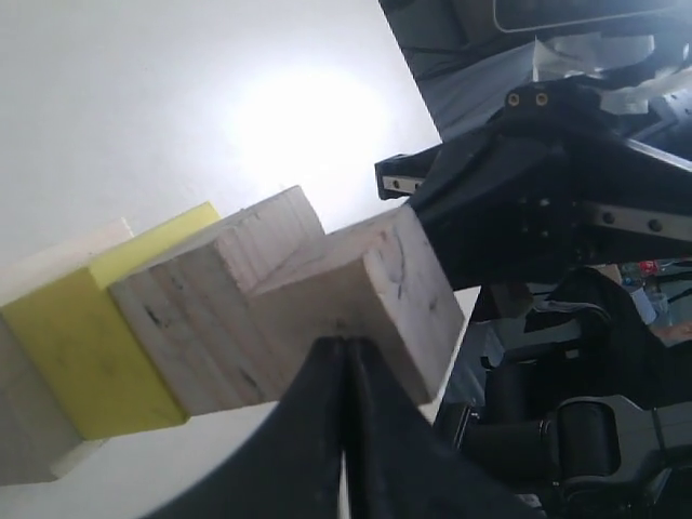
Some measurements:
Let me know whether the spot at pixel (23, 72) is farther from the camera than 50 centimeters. no
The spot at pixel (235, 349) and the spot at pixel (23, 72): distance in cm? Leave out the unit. 25.7
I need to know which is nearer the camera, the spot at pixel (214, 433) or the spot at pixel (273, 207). spot at pixel (273, 207)
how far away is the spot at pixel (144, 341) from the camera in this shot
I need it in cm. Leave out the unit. 17.1
